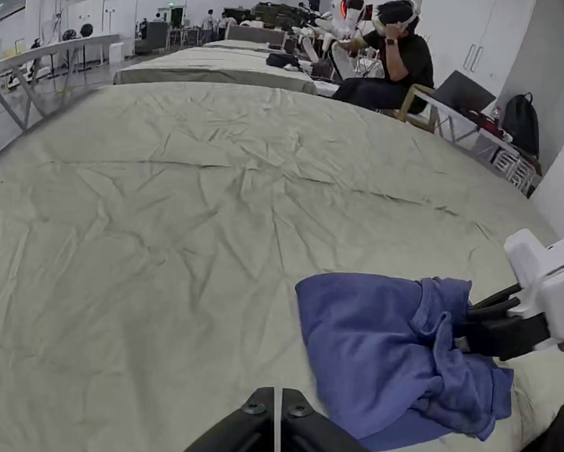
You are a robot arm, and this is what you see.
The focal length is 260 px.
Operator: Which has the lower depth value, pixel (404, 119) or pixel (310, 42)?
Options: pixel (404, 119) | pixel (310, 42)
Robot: pixel (404, 119)
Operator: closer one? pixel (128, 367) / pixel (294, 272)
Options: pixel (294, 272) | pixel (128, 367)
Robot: pixel (128, 367)
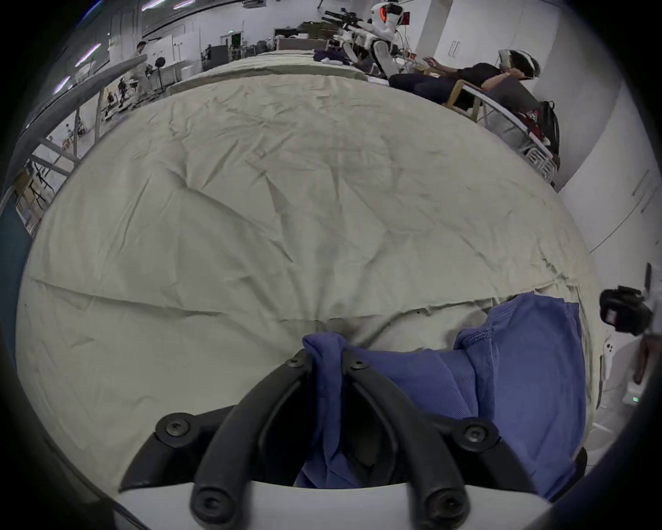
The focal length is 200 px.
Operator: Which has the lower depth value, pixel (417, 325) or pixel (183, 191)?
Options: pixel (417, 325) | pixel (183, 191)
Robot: pixel (417, 325)
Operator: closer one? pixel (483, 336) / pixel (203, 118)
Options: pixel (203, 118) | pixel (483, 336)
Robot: pixel (483, 336)
